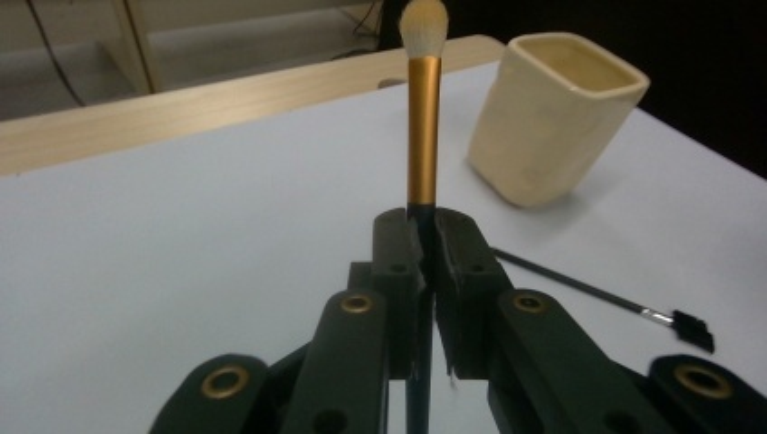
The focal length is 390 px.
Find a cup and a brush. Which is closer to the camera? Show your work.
Cup: pixel (565, 94), depth ≈ 24.9 cm
Brush: pixel (422, 188), depth ≈ 8.5 cm
Depths: 8.5 < 24.9
Answer: brush
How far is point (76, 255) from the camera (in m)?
0.23
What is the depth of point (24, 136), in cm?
31.5
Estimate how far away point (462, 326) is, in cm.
7.7
